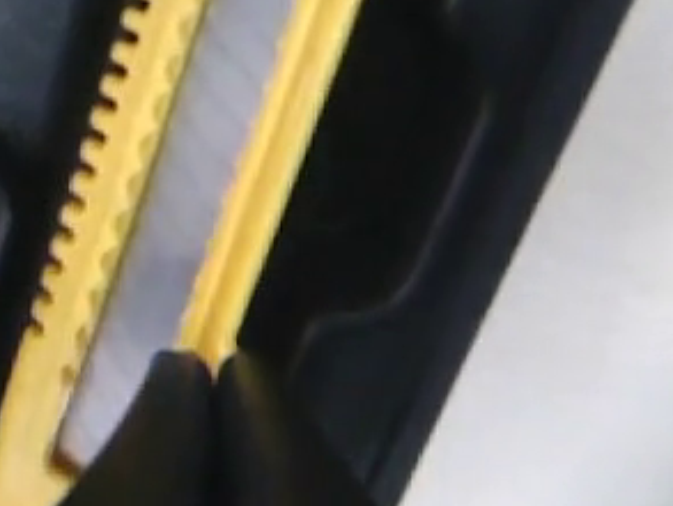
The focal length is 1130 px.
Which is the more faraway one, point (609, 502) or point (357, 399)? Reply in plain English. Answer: Of point (609, 502) and point (357, 399), the one sitting further away is point (609, 502).
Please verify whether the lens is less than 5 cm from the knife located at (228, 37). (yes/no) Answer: no
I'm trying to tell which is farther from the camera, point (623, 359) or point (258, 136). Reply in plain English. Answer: Checking point (623, 359) against point (258, 136), the farther from the camera turns out to be point (623, 359).
